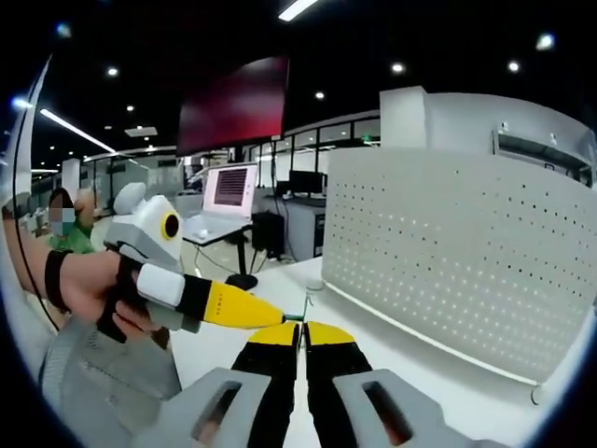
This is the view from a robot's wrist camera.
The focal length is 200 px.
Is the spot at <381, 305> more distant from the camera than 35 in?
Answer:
No
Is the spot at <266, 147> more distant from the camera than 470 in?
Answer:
No
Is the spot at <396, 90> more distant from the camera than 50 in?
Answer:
Yes
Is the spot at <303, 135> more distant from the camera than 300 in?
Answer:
No
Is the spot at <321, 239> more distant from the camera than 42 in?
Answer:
Yes
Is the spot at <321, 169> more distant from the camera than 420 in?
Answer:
No
